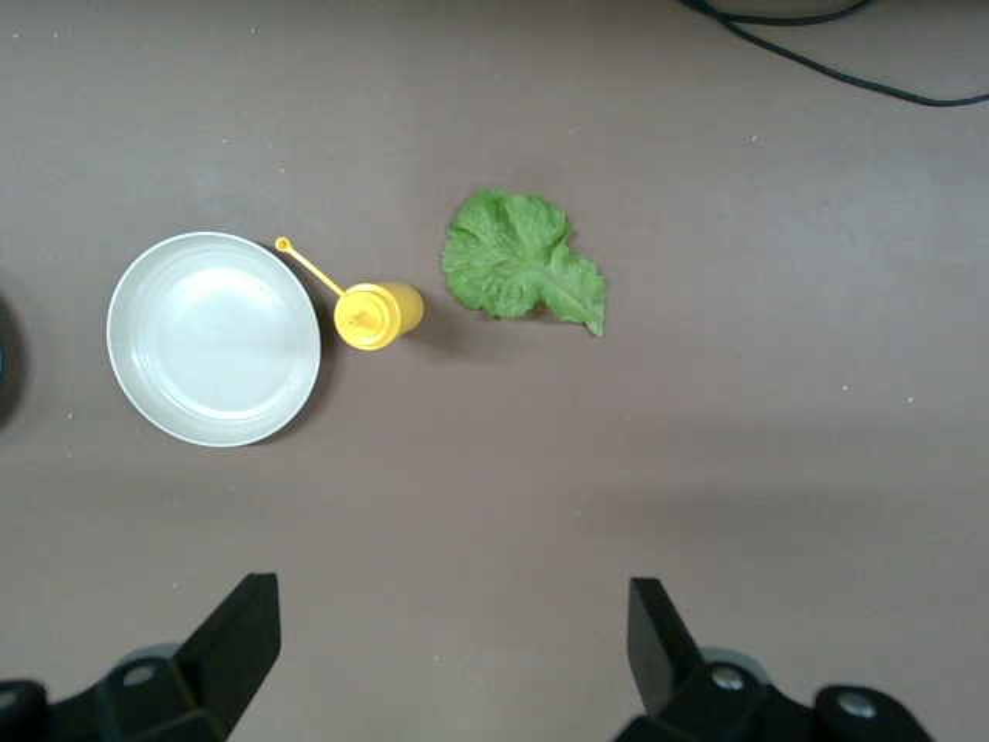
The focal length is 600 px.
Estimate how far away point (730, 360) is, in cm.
56.7
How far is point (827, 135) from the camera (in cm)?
53.6
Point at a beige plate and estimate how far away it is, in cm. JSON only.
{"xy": [214, 337], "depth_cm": 56.5}
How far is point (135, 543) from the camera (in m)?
0.604
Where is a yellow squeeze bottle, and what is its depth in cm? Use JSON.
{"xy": [376, 314], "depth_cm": 41.5}
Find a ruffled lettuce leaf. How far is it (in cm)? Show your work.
Pixel: (518, 262)
Endpoints: (444, 245), (599, 271)
Apparent span = sqrt((599 - 444)^2 + (271 - 245)^2) = 157 px
Real span: about 14.6 cm
Depth = focal length * real span / apparent span = 600 * 14.6 / 157 = 55.8 cm
